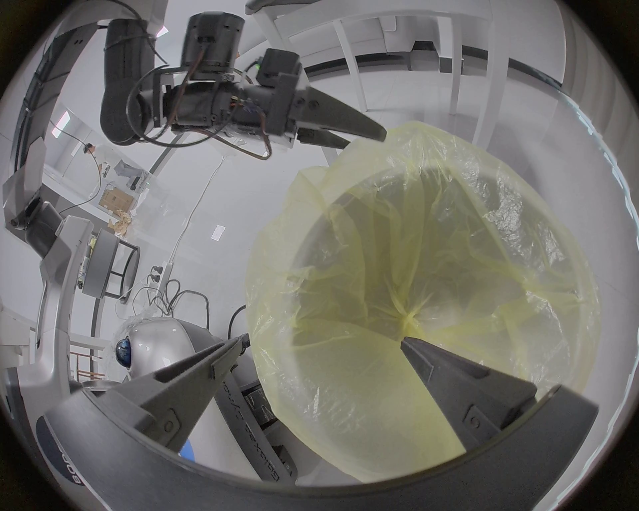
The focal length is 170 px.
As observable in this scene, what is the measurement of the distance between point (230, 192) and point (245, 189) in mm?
90

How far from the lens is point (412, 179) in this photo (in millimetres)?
118

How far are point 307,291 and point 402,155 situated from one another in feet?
0.432

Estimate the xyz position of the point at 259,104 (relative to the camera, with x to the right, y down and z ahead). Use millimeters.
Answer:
(-49, -123, 108)

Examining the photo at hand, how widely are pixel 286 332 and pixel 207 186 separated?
0.955 metres

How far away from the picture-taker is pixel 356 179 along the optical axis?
12.7 centimetres

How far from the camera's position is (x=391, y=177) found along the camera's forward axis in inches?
4.75

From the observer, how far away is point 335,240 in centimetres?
13.0

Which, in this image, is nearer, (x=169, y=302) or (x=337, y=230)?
(x=337, y=230)

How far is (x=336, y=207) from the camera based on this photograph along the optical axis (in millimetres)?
126

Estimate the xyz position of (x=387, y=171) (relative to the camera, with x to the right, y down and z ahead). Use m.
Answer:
(0.053, -0.065, 0.120)

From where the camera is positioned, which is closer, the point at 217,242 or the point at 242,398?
the point at 242,398

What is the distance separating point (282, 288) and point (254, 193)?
55.8 centimetres

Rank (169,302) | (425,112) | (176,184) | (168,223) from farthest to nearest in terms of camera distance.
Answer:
(176,184) → (168,223) → (169,302) → (425,112)

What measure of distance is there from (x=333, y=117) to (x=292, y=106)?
3.2 cm

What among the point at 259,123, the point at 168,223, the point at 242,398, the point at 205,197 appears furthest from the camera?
the point at 168,223

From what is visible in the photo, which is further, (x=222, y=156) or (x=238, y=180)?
(x=222, y=156)

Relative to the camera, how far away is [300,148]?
0.578 m

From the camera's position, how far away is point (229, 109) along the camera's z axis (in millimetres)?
114

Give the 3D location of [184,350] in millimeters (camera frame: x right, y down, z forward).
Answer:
(-165, 115, 160)

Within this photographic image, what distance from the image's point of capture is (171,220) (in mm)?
824

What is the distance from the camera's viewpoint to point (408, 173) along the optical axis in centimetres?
11.7
